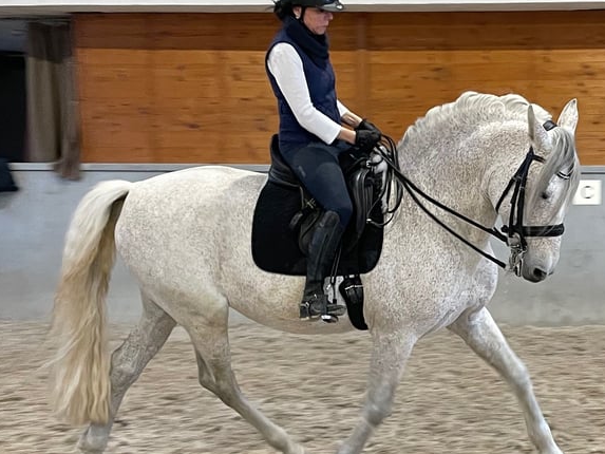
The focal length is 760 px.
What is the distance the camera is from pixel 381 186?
10.7 feet

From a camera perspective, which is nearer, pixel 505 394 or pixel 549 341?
pixel 505 394

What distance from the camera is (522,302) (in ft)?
20.4

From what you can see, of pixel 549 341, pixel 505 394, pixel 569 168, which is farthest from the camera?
pixel 549 341

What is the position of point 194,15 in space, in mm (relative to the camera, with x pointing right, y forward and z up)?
(-903, 6440, 1779)

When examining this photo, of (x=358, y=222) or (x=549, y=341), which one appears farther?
(x=549, y=341)

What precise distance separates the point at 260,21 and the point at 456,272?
3925 millimetres

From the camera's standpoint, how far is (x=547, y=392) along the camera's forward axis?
15.3 ft

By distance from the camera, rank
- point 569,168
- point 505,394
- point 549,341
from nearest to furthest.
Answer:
point 569,168
point 505,394
point 549,341

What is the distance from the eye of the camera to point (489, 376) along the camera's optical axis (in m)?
4.99

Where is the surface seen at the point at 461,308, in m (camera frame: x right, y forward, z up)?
(0.67, 3.15, -0.34)

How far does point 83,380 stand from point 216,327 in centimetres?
64

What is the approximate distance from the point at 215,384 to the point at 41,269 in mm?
3672

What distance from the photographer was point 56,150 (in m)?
6.89

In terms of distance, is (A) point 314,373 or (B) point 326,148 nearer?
(B) point 326,148

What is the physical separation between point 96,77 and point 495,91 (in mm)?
3388

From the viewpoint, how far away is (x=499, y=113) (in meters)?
3.13

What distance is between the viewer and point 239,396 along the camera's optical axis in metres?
3.55

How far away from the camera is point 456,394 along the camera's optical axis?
4.64 metres

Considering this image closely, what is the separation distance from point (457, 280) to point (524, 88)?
3586 mm

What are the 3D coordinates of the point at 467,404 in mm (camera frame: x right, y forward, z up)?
(972, 4449, -1050)

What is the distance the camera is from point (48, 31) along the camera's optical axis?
674 cm

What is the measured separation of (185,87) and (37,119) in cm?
140
